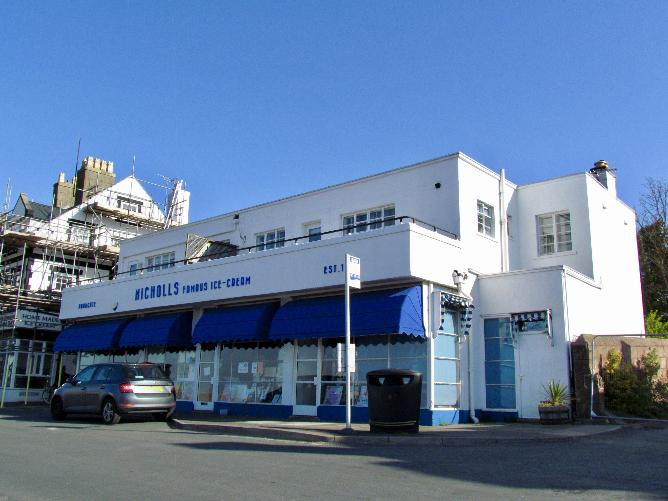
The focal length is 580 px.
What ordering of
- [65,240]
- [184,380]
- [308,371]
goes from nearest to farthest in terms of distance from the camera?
[308,371], [184,380], [65,240]

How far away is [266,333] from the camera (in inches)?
717

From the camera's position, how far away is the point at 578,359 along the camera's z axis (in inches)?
614

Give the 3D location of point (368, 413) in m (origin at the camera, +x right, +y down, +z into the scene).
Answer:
(0.93, 4.46, 16.02)

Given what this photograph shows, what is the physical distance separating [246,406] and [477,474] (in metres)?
12.3

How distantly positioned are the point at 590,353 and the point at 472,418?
3614 millimetres

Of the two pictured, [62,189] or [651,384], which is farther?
[62,189]

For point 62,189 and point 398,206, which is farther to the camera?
point 62,189

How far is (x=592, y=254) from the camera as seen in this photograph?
19266 mm

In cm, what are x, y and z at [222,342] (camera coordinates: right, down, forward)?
(-385, 320, 2030)

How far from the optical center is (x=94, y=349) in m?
24.4

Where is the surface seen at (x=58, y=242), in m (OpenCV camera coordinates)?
(-15.48, -0.44, 32.91)

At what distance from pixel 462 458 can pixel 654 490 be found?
3.01 m

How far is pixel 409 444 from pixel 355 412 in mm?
5469

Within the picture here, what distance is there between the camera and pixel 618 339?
56.0 feet

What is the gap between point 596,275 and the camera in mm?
19203

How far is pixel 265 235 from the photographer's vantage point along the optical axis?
918 inches

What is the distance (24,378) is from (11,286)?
15.4 feet

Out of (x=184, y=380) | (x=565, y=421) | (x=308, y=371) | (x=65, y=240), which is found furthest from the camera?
(x=65, y=240)

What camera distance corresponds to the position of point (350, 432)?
11875mm

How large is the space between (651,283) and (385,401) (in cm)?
2961

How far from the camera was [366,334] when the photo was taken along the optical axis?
1511cm

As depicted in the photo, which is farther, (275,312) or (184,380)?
(184,380)
